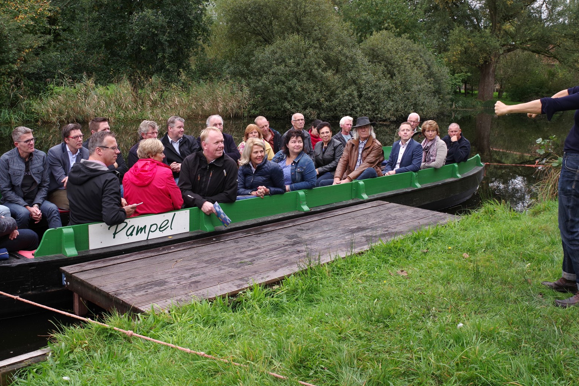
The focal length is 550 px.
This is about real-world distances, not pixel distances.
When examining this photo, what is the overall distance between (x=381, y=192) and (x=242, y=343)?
5.67 meters

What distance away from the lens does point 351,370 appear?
2.90m

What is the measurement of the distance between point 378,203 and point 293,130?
1.61 m

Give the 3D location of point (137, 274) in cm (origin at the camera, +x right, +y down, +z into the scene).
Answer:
(-133, 71, 476)

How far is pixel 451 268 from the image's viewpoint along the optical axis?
4.64 metres

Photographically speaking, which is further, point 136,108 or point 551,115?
point 136,108

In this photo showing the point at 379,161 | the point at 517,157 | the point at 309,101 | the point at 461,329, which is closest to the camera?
the point at 461,329

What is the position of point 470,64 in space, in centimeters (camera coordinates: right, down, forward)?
(1059, -749, 3288)

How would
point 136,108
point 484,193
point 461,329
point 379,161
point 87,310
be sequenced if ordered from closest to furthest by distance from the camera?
point 461,329 → point 87,310 → point 379,161 → point 484,193 → point 136,108

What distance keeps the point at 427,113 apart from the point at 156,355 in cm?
2639

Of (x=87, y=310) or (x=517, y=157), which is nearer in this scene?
(x=87, y=310)

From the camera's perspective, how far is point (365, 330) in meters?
3.42

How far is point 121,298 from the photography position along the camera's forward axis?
4.17 m

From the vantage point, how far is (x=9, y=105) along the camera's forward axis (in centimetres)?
2061

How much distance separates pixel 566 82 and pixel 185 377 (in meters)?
39.9

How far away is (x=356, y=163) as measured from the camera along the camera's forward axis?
337 inches

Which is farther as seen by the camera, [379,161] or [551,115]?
[379,161]

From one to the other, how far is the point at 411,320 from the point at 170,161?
4821mm

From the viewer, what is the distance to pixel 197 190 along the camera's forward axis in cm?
621

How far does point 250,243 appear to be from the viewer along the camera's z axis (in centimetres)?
580

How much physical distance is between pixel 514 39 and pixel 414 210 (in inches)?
1046

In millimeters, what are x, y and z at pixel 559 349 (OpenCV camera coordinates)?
(1446, 841, 3018)

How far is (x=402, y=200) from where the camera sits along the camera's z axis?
8.90m
